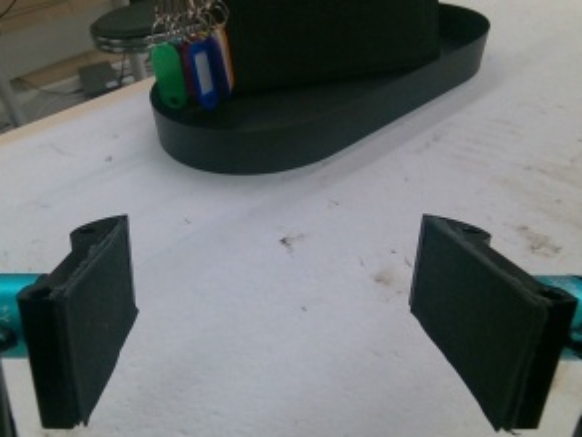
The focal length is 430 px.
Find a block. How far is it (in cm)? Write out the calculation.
Pixel: (331, 38)
Edges: (232, 47), (439, 47)
Size in pixels = 439 - 232 = 207 px
Actual size ~ 16.7 cm
Distance from the camera = focal length * actual size / size in pixels = 430 * 16.7 / 207 = 34.7 cm
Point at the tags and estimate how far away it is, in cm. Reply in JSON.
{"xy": [192, 68], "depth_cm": 30.4}
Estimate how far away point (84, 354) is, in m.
0.078
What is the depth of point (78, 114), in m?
0.378
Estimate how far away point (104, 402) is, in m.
0.165
